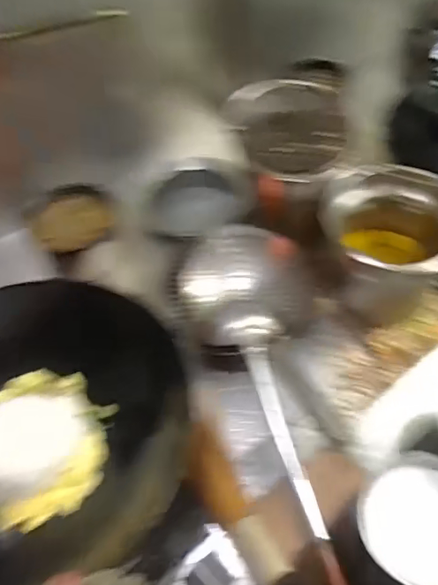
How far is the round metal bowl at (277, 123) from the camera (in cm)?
95.7
